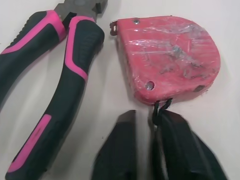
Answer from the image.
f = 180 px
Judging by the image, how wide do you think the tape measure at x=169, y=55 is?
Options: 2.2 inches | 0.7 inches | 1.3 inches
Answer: 2.2 inches
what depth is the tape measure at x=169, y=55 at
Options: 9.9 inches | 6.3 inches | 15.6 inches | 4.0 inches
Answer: 4.0 inches
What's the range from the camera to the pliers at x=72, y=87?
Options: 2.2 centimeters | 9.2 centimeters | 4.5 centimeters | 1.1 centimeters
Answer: 9.2 centimeters
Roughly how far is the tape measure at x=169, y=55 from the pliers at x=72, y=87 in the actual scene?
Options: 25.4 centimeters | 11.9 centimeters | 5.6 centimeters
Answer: 5.6 centimeters
